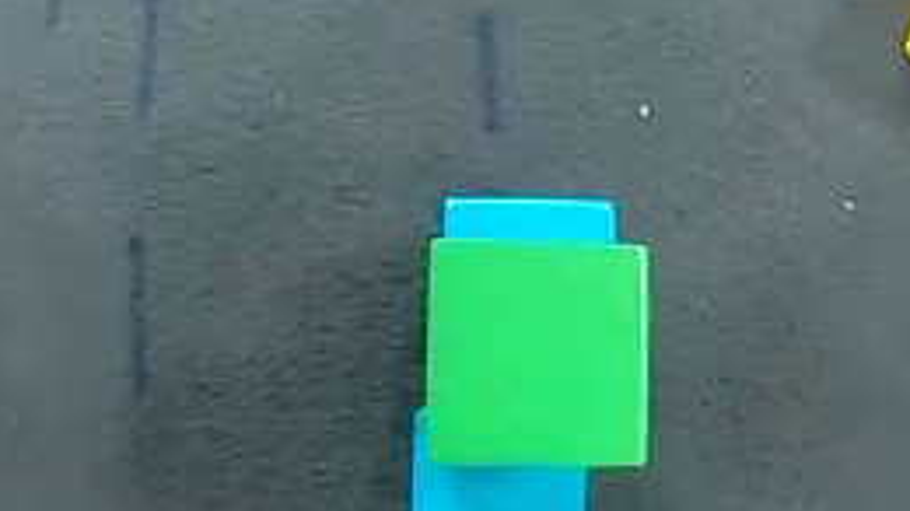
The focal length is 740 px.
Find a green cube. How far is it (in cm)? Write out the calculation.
Position in the image: (537, 341)
Endpoints: (428, 351), (649, 351)
Size in pixels = 649 - 428 = 221 px
Physical size ≈ 3.0 cm
Distance = focal length · physical size / size in pixels = 740 · 3.0 / 221 = 10.0 cm
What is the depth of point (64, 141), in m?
0.151
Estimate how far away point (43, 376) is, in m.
0.148
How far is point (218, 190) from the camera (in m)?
0.154
